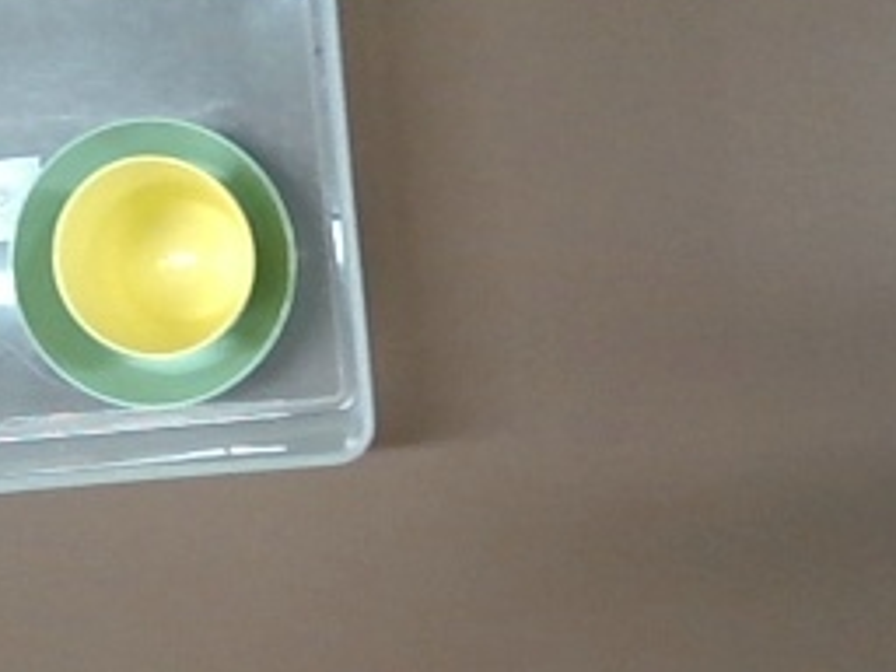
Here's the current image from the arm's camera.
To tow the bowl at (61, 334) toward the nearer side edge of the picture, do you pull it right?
no
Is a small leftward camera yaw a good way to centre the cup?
yes
